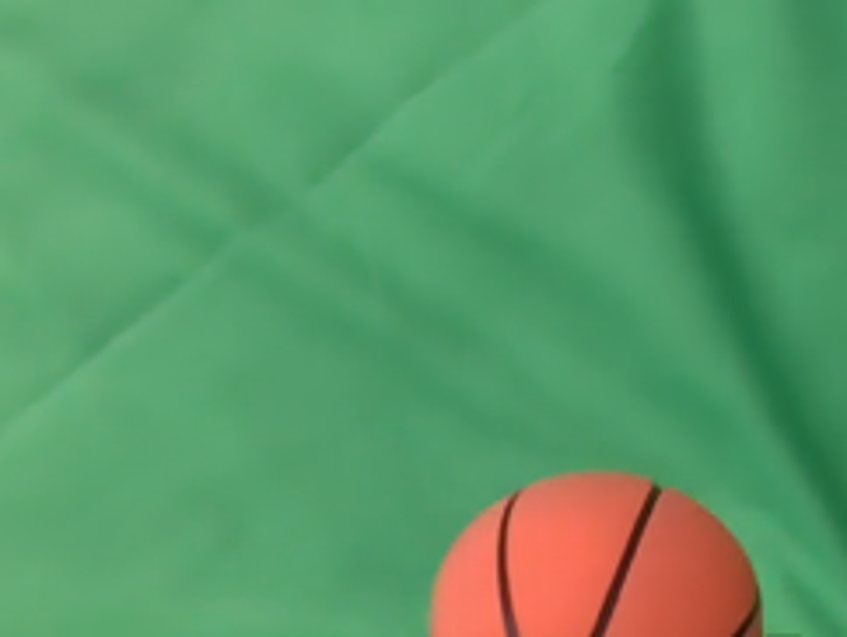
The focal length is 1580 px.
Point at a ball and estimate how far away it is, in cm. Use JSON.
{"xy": [593, 586], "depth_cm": 15.8}
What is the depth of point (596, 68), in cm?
37.0
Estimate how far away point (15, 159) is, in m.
0.389
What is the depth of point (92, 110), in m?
0.386
